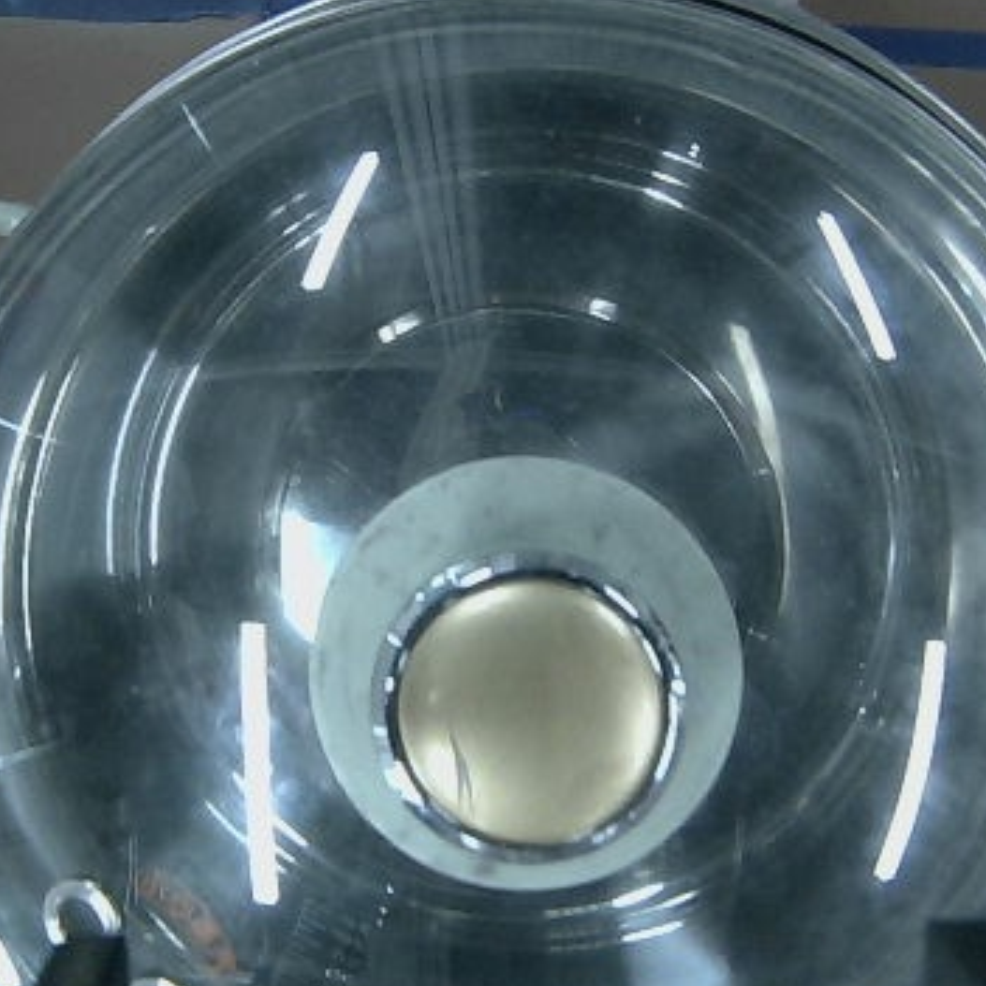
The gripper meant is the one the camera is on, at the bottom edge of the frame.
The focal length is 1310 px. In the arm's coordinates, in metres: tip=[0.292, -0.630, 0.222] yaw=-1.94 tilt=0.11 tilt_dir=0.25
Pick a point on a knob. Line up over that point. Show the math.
Knob: at (526, 703)
Spot straight below the gripper: (517, 879)
Gap right in the picture: about 0.002 m
Gap up in the picture: about 0.025 m
Picture right, in the arm's axes = (cos(yaw), sin(yaw)) = (cos(-1.94), sin(-1.94)) = (-0.361, -0.933)
Picture up, in the arm's axes = (-sin(yaw), cos(yaw)) = (0.933, -0.361)
Move = gap right * picture right + gap up * picture up = 0.002 * (-0.361, -0.933) + 0.025 * (0.933, -0.361) = (0.023, -0.011) m
Target = tip + move = (0.292, -0.630) + (0.023, -0.011) = (0.315, -0.641) m
Distance to move = sqrt(0.023^2 + (-0.011)^2) = 0.025 m
Already lined up (within 0.02 m)? 0.025 >= 0.02, so no
